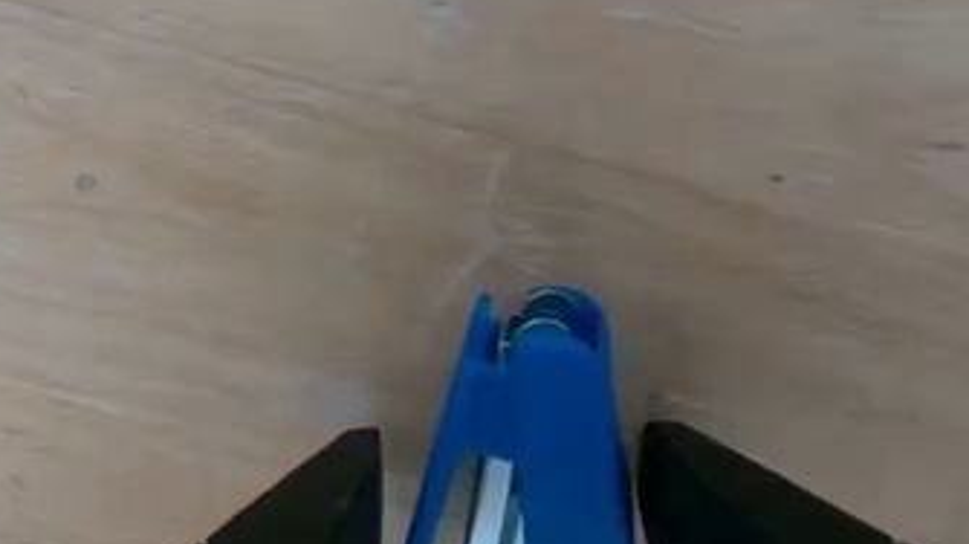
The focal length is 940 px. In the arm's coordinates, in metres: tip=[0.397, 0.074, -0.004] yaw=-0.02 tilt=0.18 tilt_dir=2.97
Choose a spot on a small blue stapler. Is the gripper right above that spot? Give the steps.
Small blue stapler: at (539, 496)
Spot straight below the gripper: (510, 457)
Offset right in the image: about 0.004 m
Offset up in the image: about 0.003 m
Image right, in the arm's axes = (cos(yaw), sin(yaw)) = (cos(-0.02), sin(-0.02)) = (1.000, -0.020)
Image up, in the arm's axes = (-sin(yaw), cos(yaw)) = (0.020, 1.000)
Move = offset right * image right + offset up * image up = 0.004 * (1.000, -0.020) + 0.003 * (0.020, 1.000) = (0.004, 0.003) m
Target = tip + move = (0.397, 0.074) + (0.004, 0.003) = (0.401, 0.077) m
Length of the move = sqrt(0.004^2 + 0.003^2) = 0.005 m
Lined up (within 0.02 m)? 0.005 < 0.02, so yes
